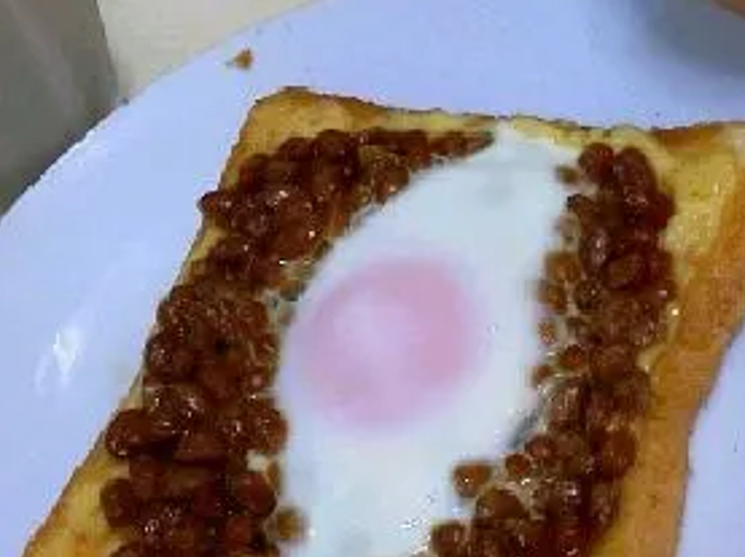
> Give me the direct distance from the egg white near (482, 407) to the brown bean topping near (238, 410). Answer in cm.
Around 4.9 cm, point to point.
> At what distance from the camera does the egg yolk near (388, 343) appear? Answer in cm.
Its depth is about 50.2 cm.
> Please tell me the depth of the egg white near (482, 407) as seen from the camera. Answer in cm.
Estimated at 49.1 cm.
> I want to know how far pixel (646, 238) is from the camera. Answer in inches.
Close to 20.4 in.
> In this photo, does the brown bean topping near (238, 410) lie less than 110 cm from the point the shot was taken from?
yes
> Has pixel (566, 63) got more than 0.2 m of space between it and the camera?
yes
